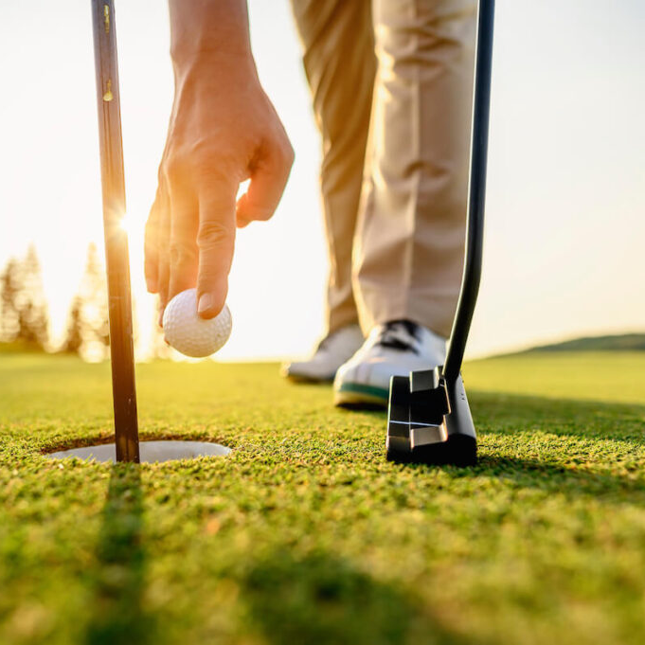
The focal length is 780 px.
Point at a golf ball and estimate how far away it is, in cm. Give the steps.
Pixel: (194, 327)
Edges: (165, 312), (224, 343)
Apparent span = sqrt((224 - 165)**2 + (343 - 312)**2) = 67 px
Physical span ~ 4.3 cm
Distance from the camera = focal length * physical span / apparent span = 780 * 4.3 / 67 = 50.1 cm
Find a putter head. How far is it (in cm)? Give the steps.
Pixel: (429, 421)
Edges: (406, 376), (454, 465)
Apparent span = sqrt((454 - 406)**2 + (465 - 376)**2) = 101 px
Physical span ~ 5.4 cm
Distance from the camera = focal length * physical span / apparent span = 780 * 5.4 / 101 = 41.7 cm
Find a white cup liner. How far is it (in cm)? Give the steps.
Pixel: (147, 451)
Edges: (46, 455), (228, 449)
Apparent span = sqrt((228 - 46)**2 + (455 - 449)**2) = 182 px
Physical span ~ 12.9 cm
Distance from the camera = focal length * physical span / apparent span = 780 * 12.9 / 182 = 55.3 cm
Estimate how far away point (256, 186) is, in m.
0.496
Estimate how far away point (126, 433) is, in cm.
44.8
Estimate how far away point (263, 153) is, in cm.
48.4
